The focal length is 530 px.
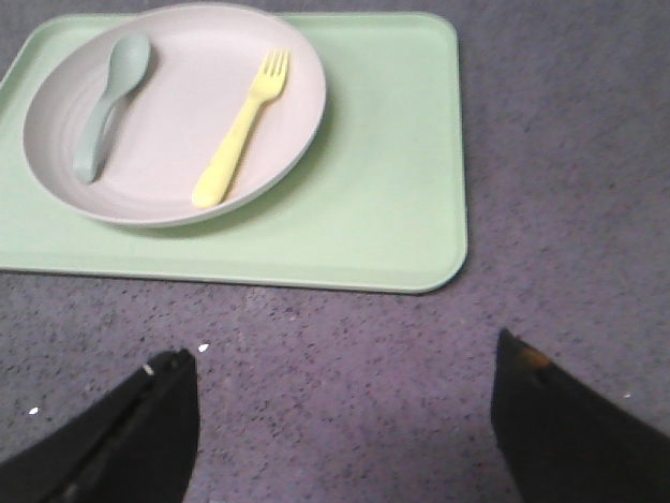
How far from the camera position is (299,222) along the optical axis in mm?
357

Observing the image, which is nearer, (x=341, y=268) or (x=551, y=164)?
(x=341, y=268)

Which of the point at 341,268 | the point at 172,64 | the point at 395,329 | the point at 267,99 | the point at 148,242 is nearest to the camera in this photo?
the point at 395,329

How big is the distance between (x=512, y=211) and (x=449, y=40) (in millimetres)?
166

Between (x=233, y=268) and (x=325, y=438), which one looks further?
(x=233, y=268)

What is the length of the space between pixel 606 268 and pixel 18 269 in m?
0.374

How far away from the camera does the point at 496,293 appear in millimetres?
322

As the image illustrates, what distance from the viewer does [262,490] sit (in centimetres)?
28.0

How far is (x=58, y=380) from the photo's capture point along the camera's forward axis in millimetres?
319

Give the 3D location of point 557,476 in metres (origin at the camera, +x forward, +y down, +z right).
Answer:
(0.088, 0.037, 0.036)

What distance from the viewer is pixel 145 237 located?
36.1 cm

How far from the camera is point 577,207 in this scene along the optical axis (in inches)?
13.67

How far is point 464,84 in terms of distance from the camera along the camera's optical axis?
41.1 centimetres

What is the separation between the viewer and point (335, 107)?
408 mm

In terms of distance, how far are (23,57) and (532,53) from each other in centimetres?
42.9

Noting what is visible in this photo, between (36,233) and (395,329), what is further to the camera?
(36,233)

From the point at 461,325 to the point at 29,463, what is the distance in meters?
0.268

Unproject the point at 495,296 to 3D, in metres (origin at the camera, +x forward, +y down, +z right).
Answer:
(0.321, 0.027, 0.097)

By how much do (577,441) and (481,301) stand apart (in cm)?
24.6

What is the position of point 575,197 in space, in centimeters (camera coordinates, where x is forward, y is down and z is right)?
(35.1, -3.5, 15.8)

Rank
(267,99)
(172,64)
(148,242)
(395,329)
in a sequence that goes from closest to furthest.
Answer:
(395,329) → (148,242) → (267,99) → (172,64)

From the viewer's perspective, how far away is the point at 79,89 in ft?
1.410

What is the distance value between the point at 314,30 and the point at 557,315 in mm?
309
